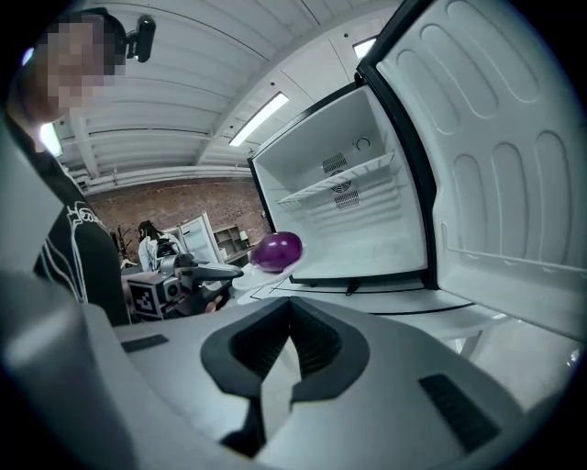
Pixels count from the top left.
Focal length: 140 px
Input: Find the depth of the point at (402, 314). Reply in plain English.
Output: The depth is 21 cm.
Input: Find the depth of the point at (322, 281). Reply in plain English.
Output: The depth is 40 cm.
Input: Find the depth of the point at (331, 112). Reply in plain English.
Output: The depth is 27 cm.
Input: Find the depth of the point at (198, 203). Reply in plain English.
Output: The depth is 256 cm.
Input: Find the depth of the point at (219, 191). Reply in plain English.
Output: The depth is 300 cm.
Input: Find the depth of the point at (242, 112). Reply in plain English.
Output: The depth is 180 cm.
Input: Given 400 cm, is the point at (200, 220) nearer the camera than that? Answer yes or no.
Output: yes
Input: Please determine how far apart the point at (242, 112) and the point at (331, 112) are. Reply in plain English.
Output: Roughly 244 cm.
